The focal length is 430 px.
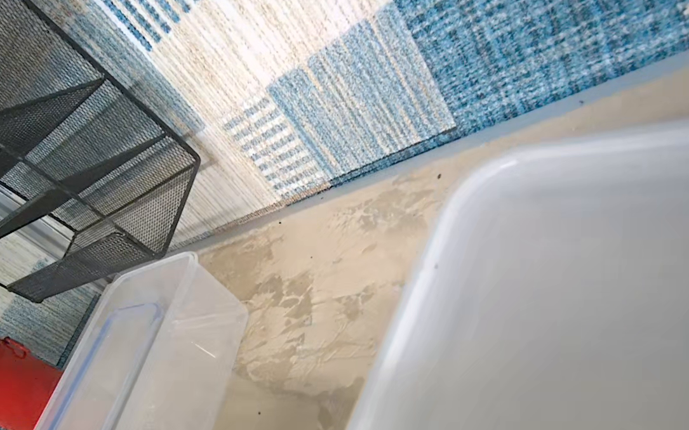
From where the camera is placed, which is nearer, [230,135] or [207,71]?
[207,71]

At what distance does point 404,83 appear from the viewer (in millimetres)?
395

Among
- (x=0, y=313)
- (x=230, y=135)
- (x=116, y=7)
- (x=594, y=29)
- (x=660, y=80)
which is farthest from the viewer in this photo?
(x=0, y=313)

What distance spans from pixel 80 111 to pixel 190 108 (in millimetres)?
151

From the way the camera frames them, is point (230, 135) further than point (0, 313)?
No

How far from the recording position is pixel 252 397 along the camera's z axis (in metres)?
0.331

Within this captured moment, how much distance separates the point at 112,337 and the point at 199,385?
259 millimetres

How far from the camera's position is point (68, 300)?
0.693 metres

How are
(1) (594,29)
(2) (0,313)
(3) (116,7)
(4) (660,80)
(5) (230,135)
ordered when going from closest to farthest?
1. (4) (660,80)
2. (1) (594,29)
3. (3) (116,7)
4. (5) (230,135)
5. (2) (0,313)

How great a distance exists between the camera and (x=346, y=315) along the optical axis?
33.3cm

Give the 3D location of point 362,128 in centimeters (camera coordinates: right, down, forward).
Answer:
(1.3, -7.5, 43.2)

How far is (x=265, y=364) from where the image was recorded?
1.141 ft

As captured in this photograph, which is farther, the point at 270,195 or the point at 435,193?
the point at 270,195

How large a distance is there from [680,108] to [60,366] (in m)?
0.827

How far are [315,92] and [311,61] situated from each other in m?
0.028

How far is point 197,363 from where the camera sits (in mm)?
337

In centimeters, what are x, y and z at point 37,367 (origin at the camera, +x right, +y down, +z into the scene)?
(-43.5, 20.0, 52.7)

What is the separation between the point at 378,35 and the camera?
14.66 inches

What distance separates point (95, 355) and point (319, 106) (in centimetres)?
41.4

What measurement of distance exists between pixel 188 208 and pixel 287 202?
0.506 ft

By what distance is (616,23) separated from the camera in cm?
34.1

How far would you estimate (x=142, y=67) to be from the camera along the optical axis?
431mm

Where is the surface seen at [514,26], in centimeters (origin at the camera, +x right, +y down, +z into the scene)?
(11.7, -12.3, 35.3)
